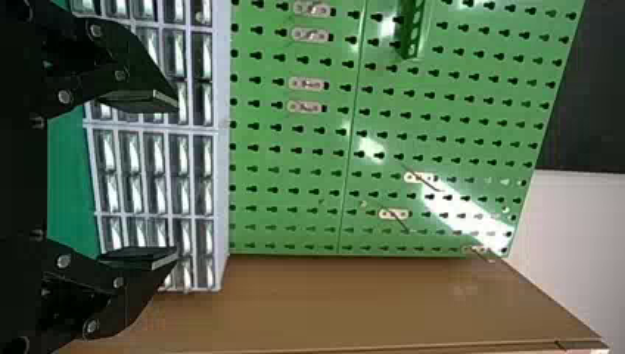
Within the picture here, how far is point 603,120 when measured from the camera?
3.052 ft

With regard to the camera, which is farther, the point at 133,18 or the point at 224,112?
the point at 224,112

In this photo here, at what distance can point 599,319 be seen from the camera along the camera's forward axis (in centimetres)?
121.8

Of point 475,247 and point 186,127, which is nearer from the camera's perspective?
point 186,127

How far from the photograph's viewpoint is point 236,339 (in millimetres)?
582

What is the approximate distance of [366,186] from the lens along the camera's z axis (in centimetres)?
81.2

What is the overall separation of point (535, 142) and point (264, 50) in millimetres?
719

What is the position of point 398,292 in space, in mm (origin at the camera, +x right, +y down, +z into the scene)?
(200, 267, 751)

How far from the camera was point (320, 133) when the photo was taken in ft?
2.49

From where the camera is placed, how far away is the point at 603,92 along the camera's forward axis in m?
0.90

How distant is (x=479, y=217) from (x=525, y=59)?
41.2cm

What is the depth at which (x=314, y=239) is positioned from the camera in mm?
844

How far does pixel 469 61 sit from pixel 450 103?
10.4cm

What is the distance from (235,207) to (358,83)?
42.3cm

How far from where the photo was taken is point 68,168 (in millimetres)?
520

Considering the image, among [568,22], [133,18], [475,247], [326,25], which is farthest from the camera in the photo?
[475,247]

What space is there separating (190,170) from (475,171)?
2.272 feet

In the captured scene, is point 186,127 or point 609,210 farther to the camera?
point 609,210

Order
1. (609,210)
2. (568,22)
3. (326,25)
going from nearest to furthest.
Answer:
(326,25), (568,22), (609,210)

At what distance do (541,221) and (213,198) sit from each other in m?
1.06

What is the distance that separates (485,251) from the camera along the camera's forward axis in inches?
35.71

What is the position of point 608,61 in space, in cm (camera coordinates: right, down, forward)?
(81.8, -33.1, 87.7)

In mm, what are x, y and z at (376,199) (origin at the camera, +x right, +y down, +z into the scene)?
(162, 52, 826)
